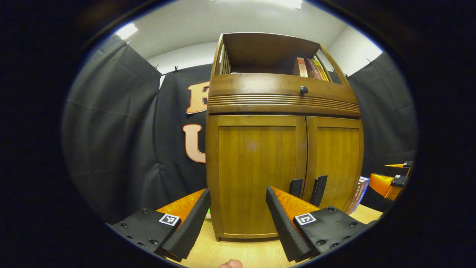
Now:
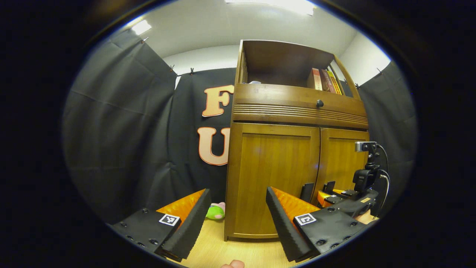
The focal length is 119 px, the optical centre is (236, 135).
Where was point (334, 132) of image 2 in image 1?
[322, 121]
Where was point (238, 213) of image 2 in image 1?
[224, 212]
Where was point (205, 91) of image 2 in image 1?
[189, 87]
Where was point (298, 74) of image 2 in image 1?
[283, 65]
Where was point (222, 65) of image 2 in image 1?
[206, 61]
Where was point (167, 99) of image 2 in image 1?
[151, 99]
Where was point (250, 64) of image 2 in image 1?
[232, 57]
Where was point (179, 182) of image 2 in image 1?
[169, 183]
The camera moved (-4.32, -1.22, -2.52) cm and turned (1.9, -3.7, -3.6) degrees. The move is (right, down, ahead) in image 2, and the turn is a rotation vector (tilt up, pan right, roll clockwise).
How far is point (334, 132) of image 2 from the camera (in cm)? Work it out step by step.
In image 1: (322, 121)
Lens distortion: too large to triangulate
Estimated depth ≈ 30.6 cm
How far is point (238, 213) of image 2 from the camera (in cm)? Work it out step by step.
In image 1: (224, 212)
Lens distortion: too large to triangulate
Estimated depth ≈ 31.0 cm
